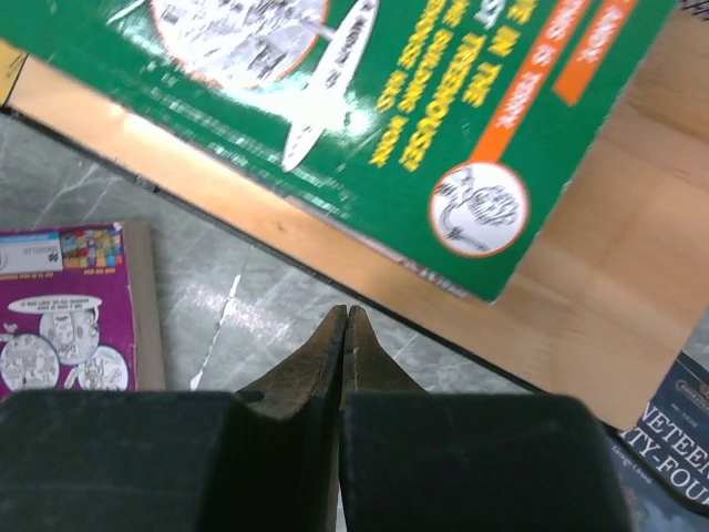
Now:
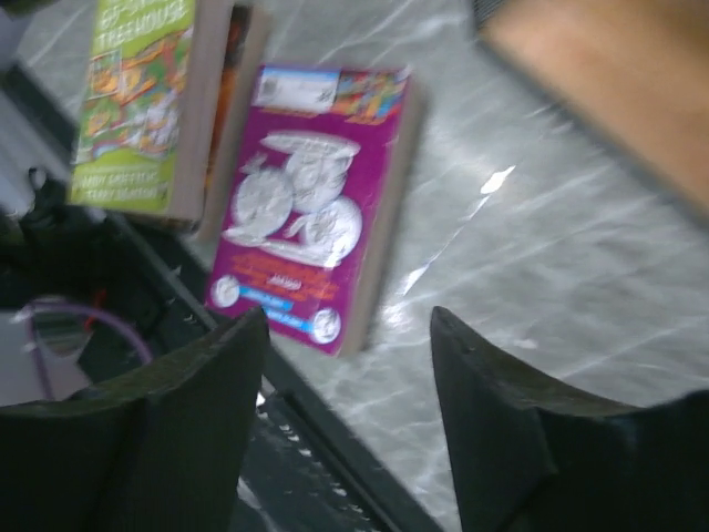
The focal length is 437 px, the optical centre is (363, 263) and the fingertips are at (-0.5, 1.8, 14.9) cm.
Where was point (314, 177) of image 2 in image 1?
[70, 332]
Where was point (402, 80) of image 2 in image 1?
[117, 232]
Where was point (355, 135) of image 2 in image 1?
[93, 288]
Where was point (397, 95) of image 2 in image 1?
[117, 246]
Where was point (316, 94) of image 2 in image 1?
[44, 256]
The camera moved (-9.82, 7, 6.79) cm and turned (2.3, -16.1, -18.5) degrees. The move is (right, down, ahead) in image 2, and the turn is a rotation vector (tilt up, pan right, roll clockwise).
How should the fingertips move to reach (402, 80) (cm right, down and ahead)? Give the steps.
In image 1: (117, 232)
Lens distortion: small
With the camera's turn undone = (117, 232) rotated by (-2.3, 16.1, 18.5) degrees = (276, 202)
Disparity in x = 276 - 402 = -126 px
Pixels from centre = 276 - 363 = -87 px
Depth = (focal length * move right - pixels from centre * move ahead) / disparity = (437 * (-9.82) - (-87) * 6.79) / (-126) = (-4291.34 - (-590.73)) / (-126) = -3700.61 / (-126) = 29.4 cm
Right of the camera = (x - centre x) * depth / focal length = (402 - 363) * 29.4 / 437 = 2.6 cm
Down from the camera = (y - centre y) * depth / focal length = (80 - 263) * 29.4 / 437 = -12.3 cm
Offset = (right, down, depth) - fingertips = (2.6, -12.3, 29.4) - (-0.5, 1.8, 14.9) = (3.1, -14.1, 14.5) cm
Would closing now pinch that exact spot? no
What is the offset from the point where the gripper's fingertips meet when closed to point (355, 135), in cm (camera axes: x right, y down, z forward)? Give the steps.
In image 1: (93, 288)
Lens distortion: small
With the camera's turn undone = (93, 288) rotated by (-2.3, 16.1, 18.5) degrees = (242, 243)
Disparity in x = 242 - 355 = -113 px
Pixels from centre = 242 - 363 = -121 px
Depth = (focal length * move right - pixels from centre * move ahead) / disparity = (437 * (-9.82) - (-121) * 6.79) / (-113) = (-4291.34 - (-821.59)) / (-113) = -3469.75 / (-113) = 30.7 cm
Right of the camera = (x - centre x) * depth / focal length = (355 - 363) * 30.7 / 437 = -0.6 cm
Down from the camera = (y - centre y) * depth / focal length = (135 - 263) * 30.7 / 437 = -9.0 cm
Offset = (right, down, depth) - fingertips = (-0.6, -9.0, 30.7) - (-0.5, 1.8, 14.9) = (-0.1, -10.8, 15.8) cm
Would closing now pinch that exact spot? no
